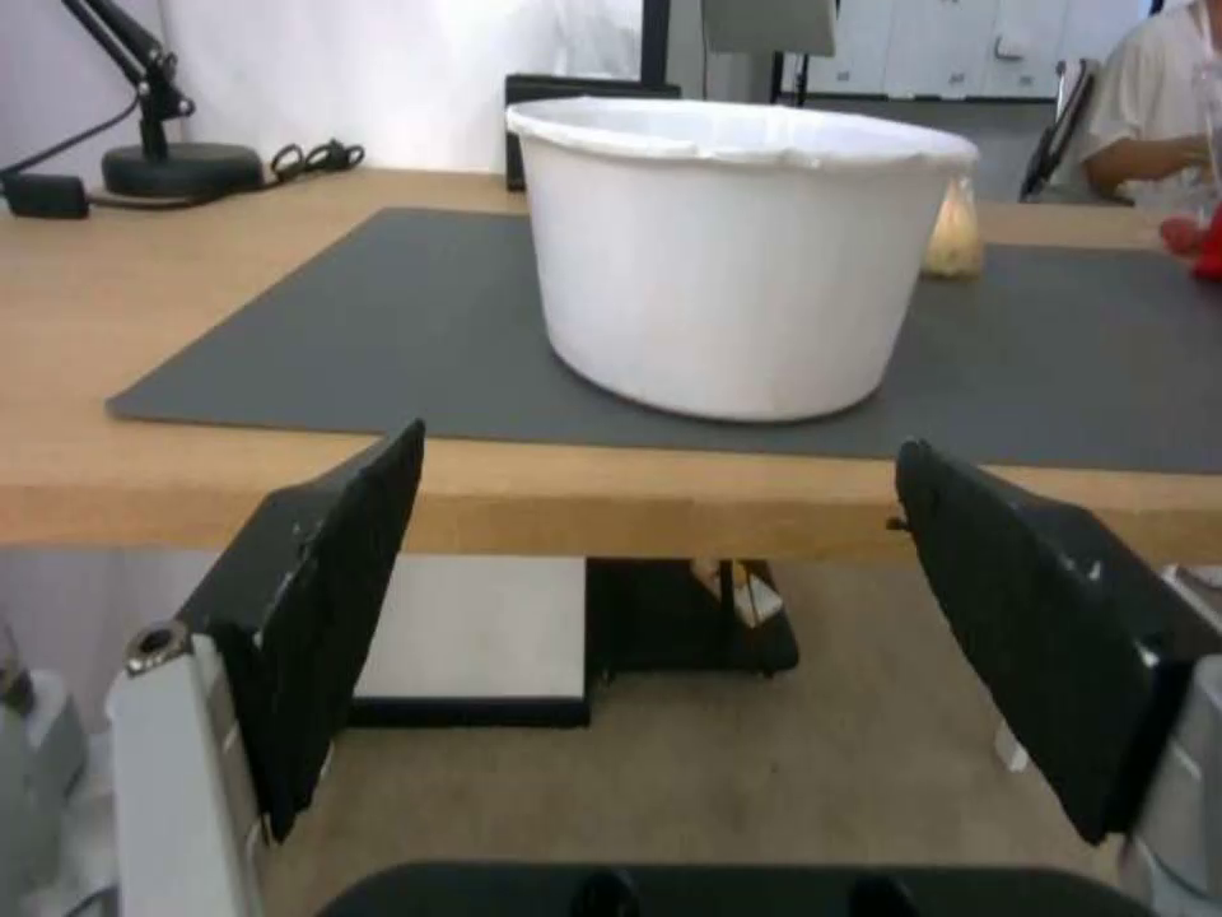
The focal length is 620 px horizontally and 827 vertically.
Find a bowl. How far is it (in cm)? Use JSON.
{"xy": [746, 256], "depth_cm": 25.3}
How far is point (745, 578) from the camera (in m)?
1.413
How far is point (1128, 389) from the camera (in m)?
0.354
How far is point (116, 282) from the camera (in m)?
0.425
